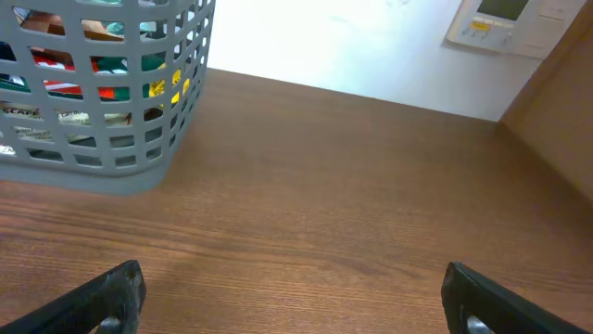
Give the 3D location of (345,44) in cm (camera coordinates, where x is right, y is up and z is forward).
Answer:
(9.7, 22.7, 56.4)

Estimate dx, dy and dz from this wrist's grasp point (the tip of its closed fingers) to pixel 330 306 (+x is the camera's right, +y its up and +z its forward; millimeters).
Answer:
(31, -84, 159)

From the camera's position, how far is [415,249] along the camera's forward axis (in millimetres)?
326

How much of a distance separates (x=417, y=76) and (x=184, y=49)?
1.600 ft

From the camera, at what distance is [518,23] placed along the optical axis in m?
0.541

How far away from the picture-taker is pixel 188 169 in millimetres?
350

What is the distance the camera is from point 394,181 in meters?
0.416

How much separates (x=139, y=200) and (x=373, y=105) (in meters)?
0.469

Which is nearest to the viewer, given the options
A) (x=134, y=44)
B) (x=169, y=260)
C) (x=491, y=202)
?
(x=134, y=44)

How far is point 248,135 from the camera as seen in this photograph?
42.9 centimetres

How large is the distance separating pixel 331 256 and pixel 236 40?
0.436 m

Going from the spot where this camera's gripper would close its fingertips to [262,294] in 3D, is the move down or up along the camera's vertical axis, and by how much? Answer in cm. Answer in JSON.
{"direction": "down", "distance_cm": 7.3}

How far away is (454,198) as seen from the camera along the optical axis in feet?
1.359

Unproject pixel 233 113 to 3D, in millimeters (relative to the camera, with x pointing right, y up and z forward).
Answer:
(-93, 81, 469)

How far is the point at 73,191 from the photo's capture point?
292mm

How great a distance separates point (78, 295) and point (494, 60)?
0.725 m

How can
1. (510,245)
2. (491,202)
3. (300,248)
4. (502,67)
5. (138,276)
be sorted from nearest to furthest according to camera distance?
(138,276), (300,248), (510,245), (491,202), (502,67)

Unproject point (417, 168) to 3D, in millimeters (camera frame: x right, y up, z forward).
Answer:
(188, -4, 455)

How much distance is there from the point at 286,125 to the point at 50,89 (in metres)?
0.302

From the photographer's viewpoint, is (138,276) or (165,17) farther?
(165,17)

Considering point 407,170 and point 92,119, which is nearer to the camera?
point 92,119

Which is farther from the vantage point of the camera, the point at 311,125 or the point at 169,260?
the point at 311,125

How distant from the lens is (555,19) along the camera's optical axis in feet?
1.768

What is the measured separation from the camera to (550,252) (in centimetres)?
36.7

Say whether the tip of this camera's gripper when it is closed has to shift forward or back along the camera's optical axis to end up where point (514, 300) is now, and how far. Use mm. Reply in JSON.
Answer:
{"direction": "back", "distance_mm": 27}

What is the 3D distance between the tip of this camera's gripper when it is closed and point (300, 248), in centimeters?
20.6

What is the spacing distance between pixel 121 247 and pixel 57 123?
0.112 metres
